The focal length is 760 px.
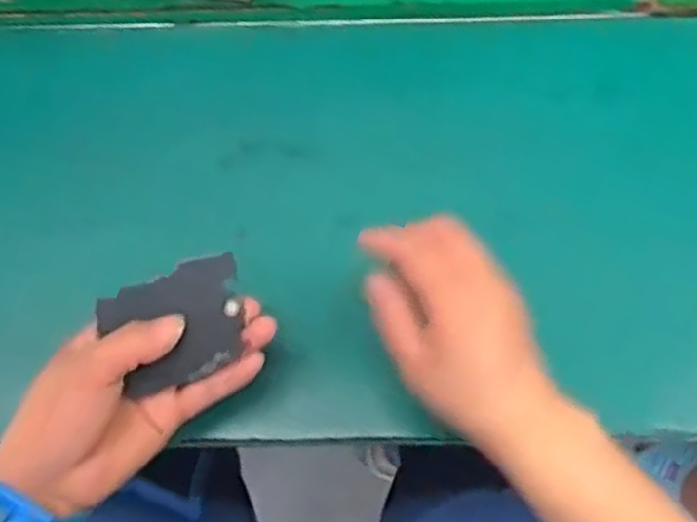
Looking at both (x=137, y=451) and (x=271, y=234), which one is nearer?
(x=137, y=451)

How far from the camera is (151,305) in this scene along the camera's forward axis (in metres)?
0.400

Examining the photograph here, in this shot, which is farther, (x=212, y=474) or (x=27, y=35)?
(x=212, y=474)

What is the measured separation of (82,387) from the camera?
1.193 feet

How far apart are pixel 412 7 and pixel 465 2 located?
3.8 cm

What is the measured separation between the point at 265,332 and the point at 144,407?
7.5 centimetres

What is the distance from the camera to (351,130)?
0.551 metres

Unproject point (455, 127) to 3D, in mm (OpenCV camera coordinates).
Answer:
(77, -96, 554)

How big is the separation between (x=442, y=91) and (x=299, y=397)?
0.778 feet

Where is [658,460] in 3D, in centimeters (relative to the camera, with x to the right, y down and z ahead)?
(44.7, 28.8, 112.2)

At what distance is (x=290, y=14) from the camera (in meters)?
0.554

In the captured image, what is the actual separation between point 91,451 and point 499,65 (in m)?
0.370

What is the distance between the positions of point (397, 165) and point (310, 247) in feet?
0.289

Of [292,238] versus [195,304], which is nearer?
[195,304]

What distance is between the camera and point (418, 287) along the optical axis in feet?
1.286

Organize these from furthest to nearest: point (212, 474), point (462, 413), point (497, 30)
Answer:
point (212, 474) > point (497, 30) > point (462, 413)

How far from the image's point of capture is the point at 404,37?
20.93 inches

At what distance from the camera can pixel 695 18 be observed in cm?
54.7

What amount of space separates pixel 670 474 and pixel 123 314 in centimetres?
94.8

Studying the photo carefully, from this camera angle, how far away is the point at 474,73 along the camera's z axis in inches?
21.38

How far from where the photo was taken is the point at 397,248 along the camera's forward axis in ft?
1.311

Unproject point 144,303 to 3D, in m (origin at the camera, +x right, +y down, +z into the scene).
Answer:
(-0.108, 0.022, 0.401)

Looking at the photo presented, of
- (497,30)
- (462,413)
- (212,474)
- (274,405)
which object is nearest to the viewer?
(462,413)
